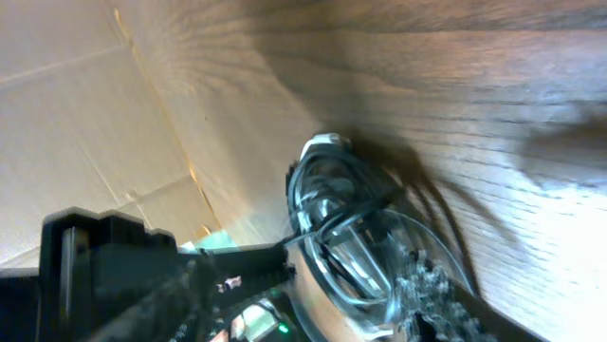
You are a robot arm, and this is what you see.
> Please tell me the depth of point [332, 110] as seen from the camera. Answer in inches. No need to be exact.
Around 7 inches.
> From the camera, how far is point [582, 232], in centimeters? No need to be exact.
Around 9 centimeters.
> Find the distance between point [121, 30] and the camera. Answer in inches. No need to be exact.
Around 31 inches.
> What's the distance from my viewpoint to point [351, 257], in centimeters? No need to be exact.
Around 16 centimeters.
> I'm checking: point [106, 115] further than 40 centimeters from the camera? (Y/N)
Y.
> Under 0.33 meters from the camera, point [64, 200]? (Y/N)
N.
